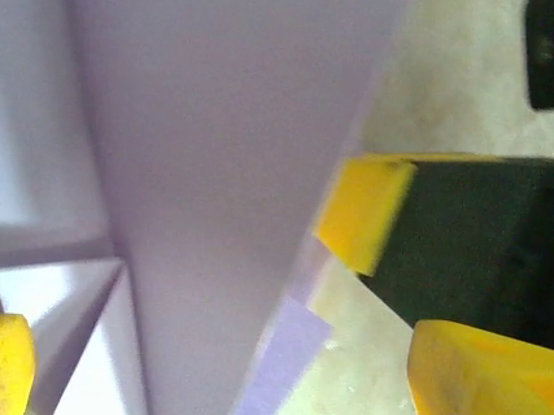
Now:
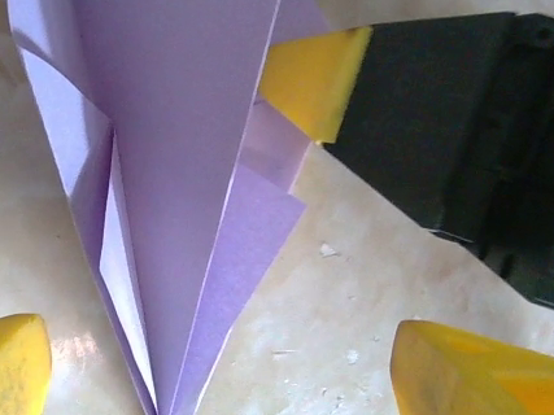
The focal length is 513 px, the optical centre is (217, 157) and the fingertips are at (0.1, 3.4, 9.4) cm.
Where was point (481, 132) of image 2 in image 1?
[509, 271]
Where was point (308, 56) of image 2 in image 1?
[345, 182]
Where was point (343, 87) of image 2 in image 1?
[381, 223]
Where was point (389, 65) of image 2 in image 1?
[429, 204]
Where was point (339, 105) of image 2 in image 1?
[376, 240]
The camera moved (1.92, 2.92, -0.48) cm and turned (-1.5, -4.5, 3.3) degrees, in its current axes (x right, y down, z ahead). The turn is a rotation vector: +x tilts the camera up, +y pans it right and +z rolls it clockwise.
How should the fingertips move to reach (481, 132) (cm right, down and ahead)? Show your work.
In image 1: (509, 271)
Lens distortion: small
With the camera's turn undone = (509, 271) rotated by (1.5, 4.5, -3.3) degrees = (569, 243)
Shift in y = 243 - 132 = 111 px
Pixels from centre = 243 - 157 = 86 px
Depth = (focal length · move down - pixels from centre · move ahead) / shift = (513 · 2.92 - 86 · (-0.48)) / 111 = (1497.96 - (-41.28)) / 111 = 1539.24 / 111 = 13.9 cm
Right of the camera = (x - centre x) · depth / focal length = (481 - 217) · 13.9 / 513 = 7.2 cm
Down from the camera = (y - centre y) · depth / focal length = (132 - 157) · 13.9 / 513 = -0.7 cm
Offset = (right, down, depth) - fingertips = (7.2, -0.7, 13.9) - (0.1, 3.4, 9.4) = (7.1, -4.1, 4.5) cm
Between the fingers? no
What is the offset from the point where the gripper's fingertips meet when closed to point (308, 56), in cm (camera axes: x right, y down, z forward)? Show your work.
In image 1: (345, 182)
Lens distortion: small
With the camera's turn undone = (345, 182) rotated by (1.5, 4.5, -3.3) degrees = (389, 160)
Shift in y = 160 - 56 = 104 px
Pixels from centre = 160 - 157 = 3 px
Depth = (focal length · move down - pixels from centre · move ahead) / shift = (513 · 2.92 - 3 · (-0.48)) / 104 = (1497.96 - (-1.44)) / 104 = 1499.4 / 104 = 14.4 cm
Right of the camera = (x - centre x) · depth / focal length = (308 - 217) · 14.4 / 513 = 2.6 cm
Down from the camera = (y - centre y) · depth / focal length = (56 - 157) · 14.4 / 513 = -2.8 cm
Offset = (right, down, depth) - fingertips = (2.6, -2.8, 14.4) - (0.1, 3.4, 9.4) = (2.5, -6.2, 5.0) cm
Between the fingers? no
